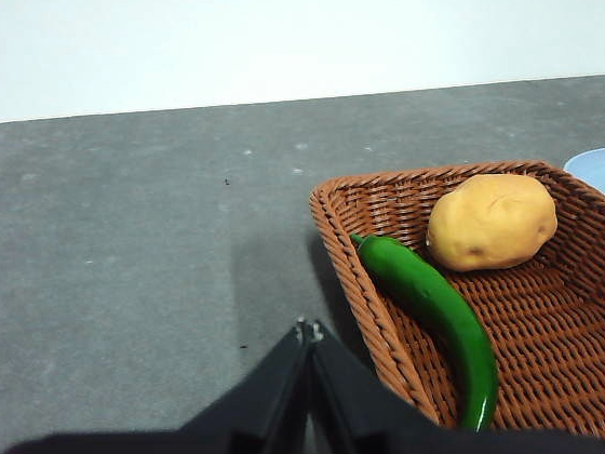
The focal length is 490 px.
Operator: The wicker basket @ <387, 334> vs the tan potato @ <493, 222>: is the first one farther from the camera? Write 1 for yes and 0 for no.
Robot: 0
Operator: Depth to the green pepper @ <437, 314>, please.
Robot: The camera is 27 centimetres from the green pepper @ <437, 314>.
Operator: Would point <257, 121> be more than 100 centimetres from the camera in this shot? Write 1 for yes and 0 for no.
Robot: 0
